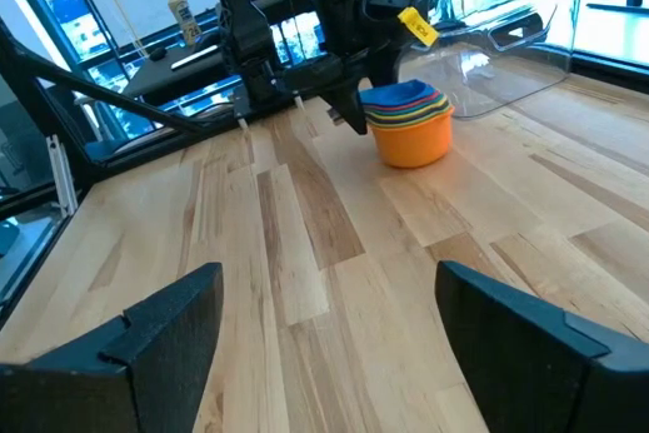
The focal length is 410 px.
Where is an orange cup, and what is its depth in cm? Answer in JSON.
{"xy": [410, 145], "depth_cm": 40.6}
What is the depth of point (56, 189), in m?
0.692
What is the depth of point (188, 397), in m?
0.081
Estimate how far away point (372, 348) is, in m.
0.273
